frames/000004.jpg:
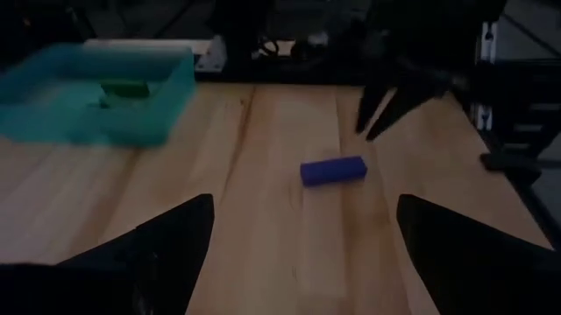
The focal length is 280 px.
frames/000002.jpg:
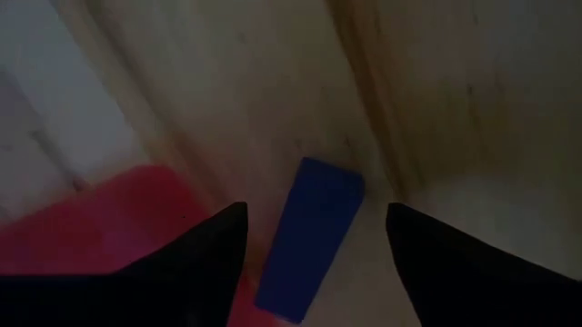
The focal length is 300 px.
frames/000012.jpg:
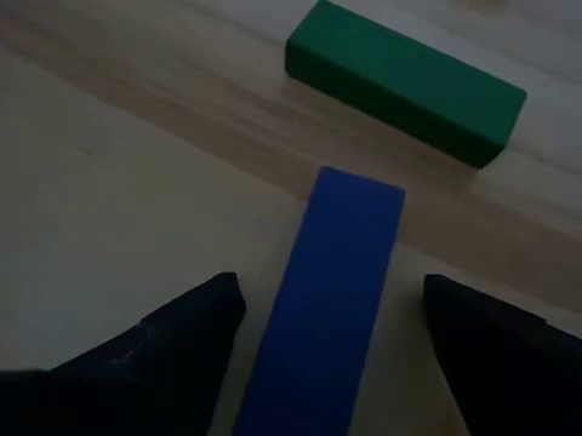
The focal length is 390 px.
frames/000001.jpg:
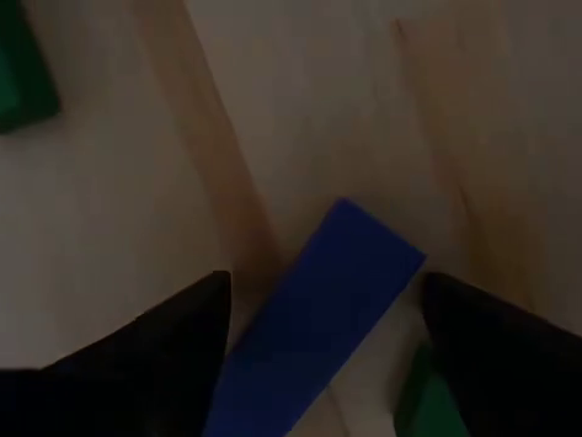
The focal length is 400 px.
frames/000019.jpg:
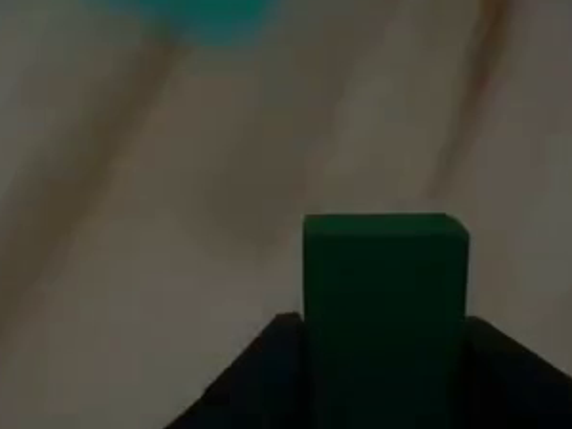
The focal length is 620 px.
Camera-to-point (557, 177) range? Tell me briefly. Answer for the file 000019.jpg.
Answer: Its depth is about 255 millimetres.
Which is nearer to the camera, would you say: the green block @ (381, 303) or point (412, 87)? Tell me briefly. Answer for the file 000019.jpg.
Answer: Pretty sure it's the green block @ (381, 303).
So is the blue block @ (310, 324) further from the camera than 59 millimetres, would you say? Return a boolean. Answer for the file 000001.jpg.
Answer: True
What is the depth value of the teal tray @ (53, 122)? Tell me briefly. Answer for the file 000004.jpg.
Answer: About 375 millimetres.
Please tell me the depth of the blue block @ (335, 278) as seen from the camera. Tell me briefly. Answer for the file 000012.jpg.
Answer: Close to 88 millimetres.
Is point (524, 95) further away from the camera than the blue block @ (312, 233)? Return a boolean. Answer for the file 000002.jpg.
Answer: False
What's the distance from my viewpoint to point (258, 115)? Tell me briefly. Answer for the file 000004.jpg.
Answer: Point (258, 115) sits about 440 millimetres away.
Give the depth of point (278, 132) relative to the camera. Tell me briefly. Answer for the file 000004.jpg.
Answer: Roughly 410 millimetres.
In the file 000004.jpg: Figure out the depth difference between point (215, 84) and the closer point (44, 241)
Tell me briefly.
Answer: Close to 226 millimetres.
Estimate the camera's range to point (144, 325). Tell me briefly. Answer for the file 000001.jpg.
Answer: 72 millimetres from the camera.
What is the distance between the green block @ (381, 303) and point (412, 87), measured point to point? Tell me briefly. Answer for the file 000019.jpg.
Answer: It comes to 203 millimetres.
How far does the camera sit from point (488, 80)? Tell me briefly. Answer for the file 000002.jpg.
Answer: The depth is 93 millimetres.
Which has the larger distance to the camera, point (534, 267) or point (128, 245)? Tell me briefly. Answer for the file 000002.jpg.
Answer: The more distant is point (128, 245).
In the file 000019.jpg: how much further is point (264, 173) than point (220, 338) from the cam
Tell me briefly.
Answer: I'd say 38 millimetres.
